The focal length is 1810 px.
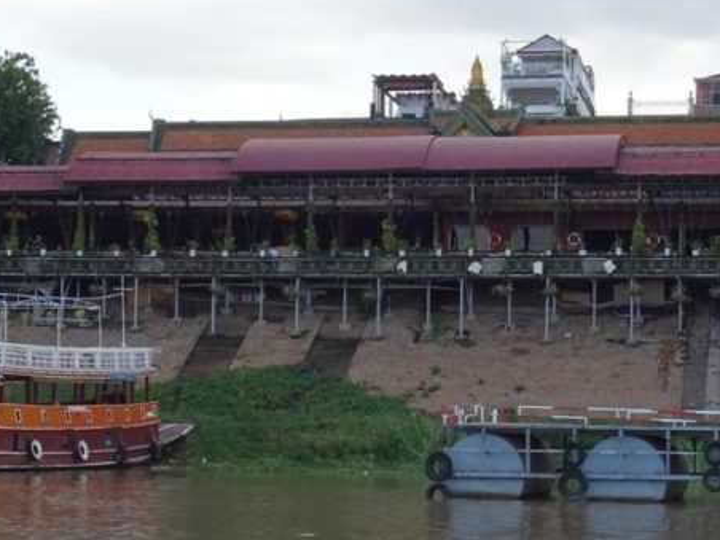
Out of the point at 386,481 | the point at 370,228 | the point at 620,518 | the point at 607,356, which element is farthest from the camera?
the point at 370,228

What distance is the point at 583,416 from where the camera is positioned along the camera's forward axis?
4932 centimetres

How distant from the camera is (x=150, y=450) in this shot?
55.9 meters

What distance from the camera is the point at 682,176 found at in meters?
69.9

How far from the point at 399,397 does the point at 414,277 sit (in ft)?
27.3

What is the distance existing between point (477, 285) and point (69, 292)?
55.0 feet

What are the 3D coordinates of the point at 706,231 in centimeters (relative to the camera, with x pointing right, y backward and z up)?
(1388, -7256, 153)

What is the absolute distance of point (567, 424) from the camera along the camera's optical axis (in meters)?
47.3

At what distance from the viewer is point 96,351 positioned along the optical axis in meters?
54.3

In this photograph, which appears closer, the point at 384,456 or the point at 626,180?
the point at 384,456

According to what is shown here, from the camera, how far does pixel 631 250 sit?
67.7 metres

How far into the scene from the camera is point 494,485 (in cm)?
4683

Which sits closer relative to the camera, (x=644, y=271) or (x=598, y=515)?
(x=598, y=515)

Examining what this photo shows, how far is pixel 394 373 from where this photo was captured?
64.2 metres

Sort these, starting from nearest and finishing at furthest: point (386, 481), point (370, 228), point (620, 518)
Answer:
point (620, 518)
point (386, 481)
point (370, 228)

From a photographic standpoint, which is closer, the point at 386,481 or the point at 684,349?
the point at 386,481

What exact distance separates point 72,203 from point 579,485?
36.4m

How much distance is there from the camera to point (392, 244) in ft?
231

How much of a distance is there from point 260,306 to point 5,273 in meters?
10.5

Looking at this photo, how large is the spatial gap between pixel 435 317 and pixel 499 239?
647 cm

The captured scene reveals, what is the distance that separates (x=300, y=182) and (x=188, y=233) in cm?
620

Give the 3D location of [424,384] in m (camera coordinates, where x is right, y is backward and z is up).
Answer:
(2.24, -62.87, -3.99)

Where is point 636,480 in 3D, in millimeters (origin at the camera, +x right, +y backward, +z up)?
(7069, -46251, -5380)
